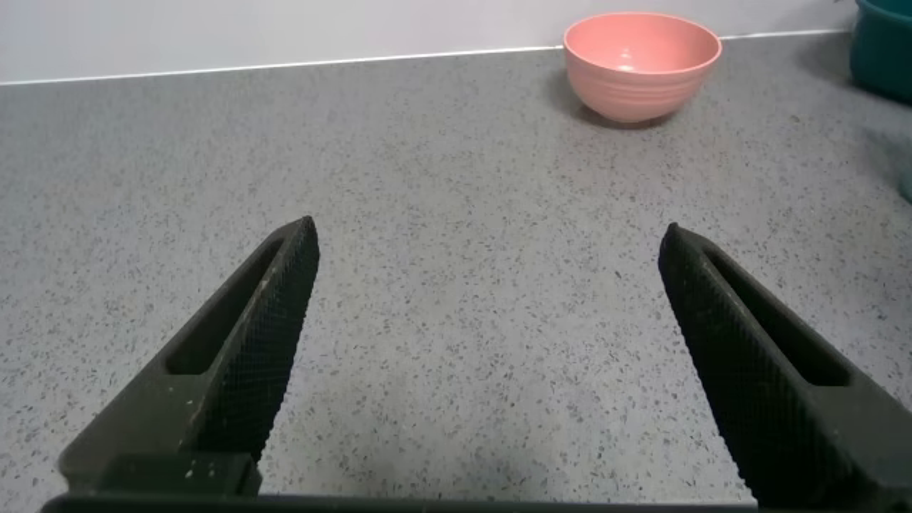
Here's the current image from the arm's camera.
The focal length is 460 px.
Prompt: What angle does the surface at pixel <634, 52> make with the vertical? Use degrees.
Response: approx. 36 degrees

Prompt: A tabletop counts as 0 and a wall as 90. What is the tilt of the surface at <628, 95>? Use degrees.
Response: approx. 75 degrees

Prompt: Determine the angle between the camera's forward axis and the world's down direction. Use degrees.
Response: approx. 44 degrees

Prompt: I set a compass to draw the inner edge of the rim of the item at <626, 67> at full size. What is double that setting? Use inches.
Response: approx. 5 inches

